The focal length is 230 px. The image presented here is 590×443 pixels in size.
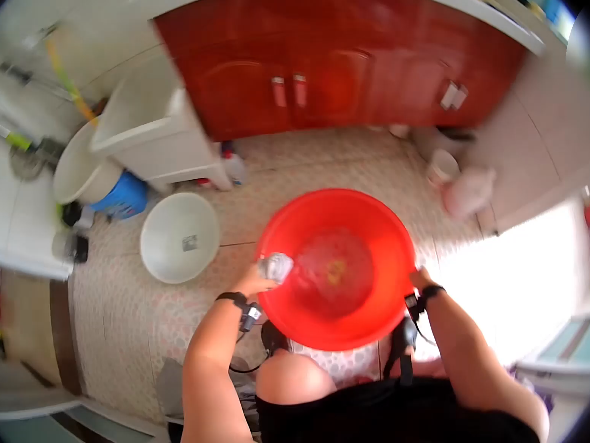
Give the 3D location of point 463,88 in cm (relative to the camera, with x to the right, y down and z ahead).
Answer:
(49.3, -37.9, 45.1)

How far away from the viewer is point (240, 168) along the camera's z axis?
816 millimetres

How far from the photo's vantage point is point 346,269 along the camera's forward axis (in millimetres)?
791

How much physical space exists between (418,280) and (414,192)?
0.484m

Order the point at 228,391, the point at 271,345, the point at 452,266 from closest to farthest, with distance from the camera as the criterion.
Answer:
the point at 228,391
the point at 271,345
the point at 452,266

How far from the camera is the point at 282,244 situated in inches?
29.01

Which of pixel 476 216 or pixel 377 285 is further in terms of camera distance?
pixel 476 216

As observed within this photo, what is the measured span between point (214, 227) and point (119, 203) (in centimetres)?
47.4

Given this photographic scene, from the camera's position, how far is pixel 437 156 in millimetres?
844

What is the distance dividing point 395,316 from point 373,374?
275 millimetres

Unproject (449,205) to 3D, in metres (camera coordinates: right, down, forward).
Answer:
(0.692, -0.073, 0.868)

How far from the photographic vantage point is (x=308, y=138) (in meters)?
0.999

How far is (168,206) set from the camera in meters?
0.794

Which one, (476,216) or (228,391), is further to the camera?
(476,216)

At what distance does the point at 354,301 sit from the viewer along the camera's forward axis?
29.90 inches

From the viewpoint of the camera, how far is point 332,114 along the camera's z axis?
611mm

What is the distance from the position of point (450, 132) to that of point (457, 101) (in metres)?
0.330

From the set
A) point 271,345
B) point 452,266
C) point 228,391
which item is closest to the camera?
point 228,391

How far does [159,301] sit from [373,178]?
1019 millimetres

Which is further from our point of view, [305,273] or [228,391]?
[305,273]

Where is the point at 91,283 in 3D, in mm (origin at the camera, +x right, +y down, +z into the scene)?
(-1022, 315, 802)

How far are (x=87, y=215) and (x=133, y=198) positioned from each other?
1.220ft

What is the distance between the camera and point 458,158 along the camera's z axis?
0.806 m
